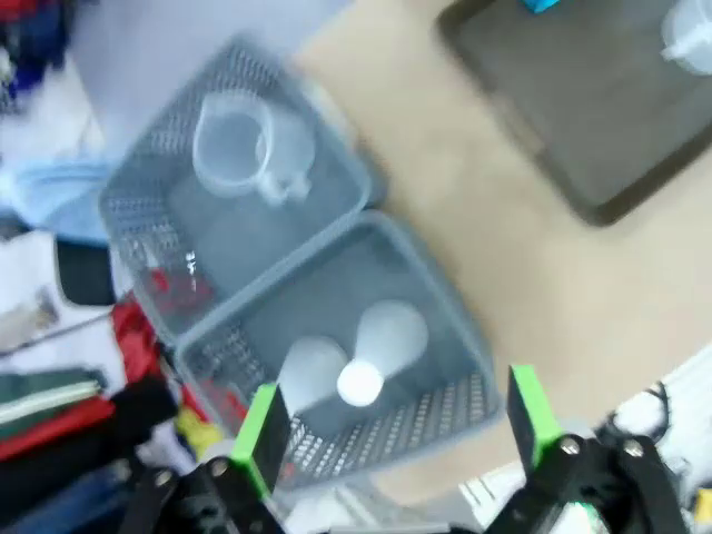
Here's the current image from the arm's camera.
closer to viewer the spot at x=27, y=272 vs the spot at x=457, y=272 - the spot at x=457, y=272
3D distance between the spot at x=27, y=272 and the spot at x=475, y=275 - 305 centimeters
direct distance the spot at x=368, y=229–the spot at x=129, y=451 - 128 centimeters
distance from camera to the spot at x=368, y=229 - 45 centimeters
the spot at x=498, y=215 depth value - 42 centimeters
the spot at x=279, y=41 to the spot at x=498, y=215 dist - 135 centimeters
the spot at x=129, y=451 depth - 117 centimeters
